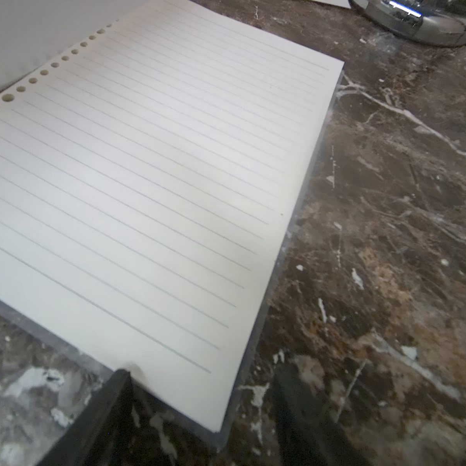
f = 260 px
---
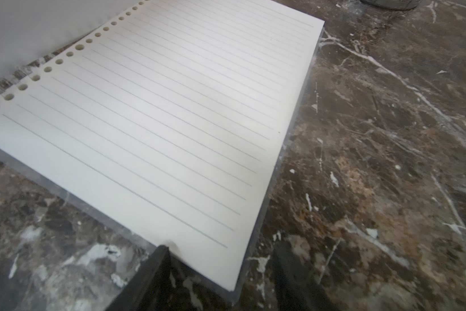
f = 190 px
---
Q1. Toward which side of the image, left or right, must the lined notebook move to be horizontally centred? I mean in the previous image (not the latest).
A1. right

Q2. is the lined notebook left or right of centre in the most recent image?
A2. left

